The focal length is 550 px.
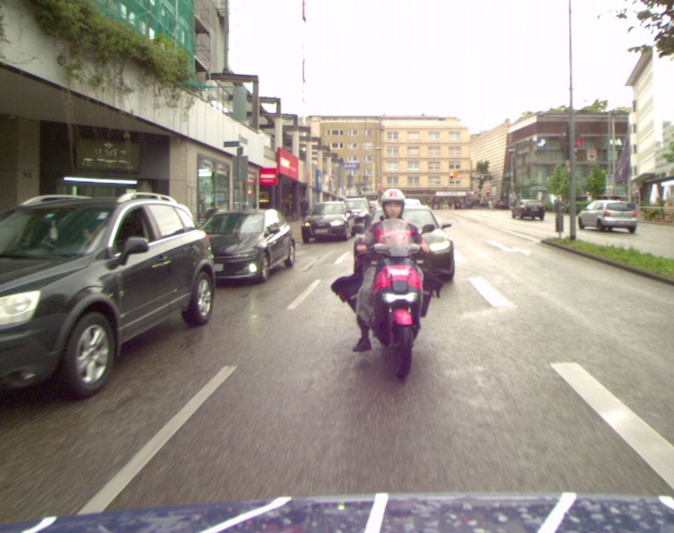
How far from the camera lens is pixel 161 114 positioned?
17196 mm

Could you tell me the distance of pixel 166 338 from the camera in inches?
292

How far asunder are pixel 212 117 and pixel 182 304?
1600 cm

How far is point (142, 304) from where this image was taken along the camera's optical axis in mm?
5843

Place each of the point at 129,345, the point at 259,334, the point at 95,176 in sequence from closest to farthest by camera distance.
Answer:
the point at 129,345, the point at 259,334, the point at 95,176

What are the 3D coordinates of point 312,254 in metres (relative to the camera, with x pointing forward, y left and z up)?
(17.73, 0.72, 0.44)

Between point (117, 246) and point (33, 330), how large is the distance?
6.07 feet

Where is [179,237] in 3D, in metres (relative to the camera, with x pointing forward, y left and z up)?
(7.20, 1.96, 0.39)

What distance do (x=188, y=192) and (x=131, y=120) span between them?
16.4ft

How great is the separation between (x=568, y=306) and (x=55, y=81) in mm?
11474

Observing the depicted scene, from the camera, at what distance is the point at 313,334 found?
7342 millimetres

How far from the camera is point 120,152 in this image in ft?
60.1

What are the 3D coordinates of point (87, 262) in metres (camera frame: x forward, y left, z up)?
(6.13, 2.61, 0.08)

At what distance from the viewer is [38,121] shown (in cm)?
1662

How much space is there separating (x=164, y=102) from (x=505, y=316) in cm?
1368

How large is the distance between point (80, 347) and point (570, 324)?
220 inches

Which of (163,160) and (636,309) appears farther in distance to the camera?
(163,160)

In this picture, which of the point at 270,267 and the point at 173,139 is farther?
the point at 173,139

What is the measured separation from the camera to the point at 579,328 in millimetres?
6884

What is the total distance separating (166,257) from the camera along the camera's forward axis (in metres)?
6.56

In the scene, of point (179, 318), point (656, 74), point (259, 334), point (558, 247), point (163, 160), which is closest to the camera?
point (179, 318)

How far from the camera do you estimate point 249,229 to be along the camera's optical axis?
13.7m

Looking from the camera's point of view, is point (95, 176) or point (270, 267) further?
point (95, 176)
